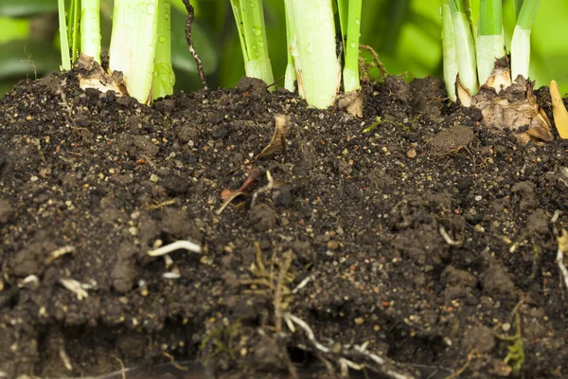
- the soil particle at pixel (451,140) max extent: 2 centimetres
